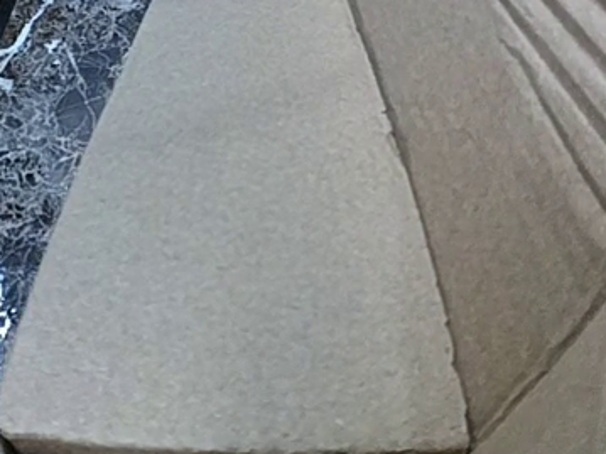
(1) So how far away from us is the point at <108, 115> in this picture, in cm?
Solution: 8.7
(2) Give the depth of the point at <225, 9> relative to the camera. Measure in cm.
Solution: 12.2
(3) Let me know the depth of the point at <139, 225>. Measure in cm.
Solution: 7.0
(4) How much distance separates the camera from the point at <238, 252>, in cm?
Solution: 6.8
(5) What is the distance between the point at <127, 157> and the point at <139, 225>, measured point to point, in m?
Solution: 0.014
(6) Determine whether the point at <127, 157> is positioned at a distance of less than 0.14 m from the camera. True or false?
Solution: True
